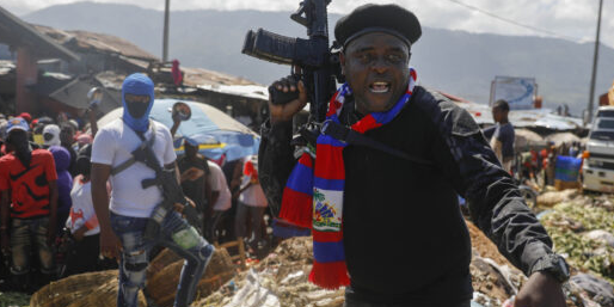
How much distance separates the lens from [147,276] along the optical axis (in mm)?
4921

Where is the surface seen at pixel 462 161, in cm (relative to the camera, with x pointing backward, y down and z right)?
(-162, 3, 49)

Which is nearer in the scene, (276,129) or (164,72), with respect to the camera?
(276,129)

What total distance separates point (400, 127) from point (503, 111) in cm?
606

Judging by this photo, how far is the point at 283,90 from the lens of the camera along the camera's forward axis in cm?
206

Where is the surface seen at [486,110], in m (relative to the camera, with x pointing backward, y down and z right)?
(-25.99, -2.19, 9.13)

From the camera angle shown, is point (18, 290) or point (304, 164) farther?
point (18, 290)

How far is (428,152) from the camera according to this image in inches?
70.2

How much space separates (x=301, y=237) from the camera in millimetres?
6407

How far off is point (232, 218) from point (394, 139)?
6.44 m

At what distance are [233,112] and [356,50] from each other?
15.8 meters

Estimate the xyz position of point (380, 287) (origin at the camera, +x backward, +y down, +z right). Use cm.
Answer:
(-186, 49, 27)

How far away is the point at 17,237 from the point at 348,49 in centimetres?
506

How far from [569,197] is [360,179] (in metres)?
12.7

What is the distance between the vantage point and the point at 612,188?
12.6 m

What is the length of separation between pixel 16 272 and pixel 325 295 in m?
3.60

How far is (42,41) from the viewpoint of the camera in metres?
15.7

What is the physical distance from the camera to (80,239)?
18.0 ft

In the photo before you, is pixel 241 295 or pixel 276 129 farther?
pixel 241 295

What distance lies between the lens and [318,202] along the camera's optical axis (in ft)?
6.48

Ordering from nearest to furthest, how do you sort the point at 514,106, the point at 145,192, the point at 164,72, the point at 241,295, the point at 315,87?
the point at 315,87 < the point at 145,192 < the point at 241,295 < the point at 164,72 < the point at 514,106

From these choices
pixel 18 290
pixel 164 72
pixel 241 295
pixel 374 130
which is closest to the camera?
pixel 374 130

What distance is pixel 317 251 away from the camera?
201 cm
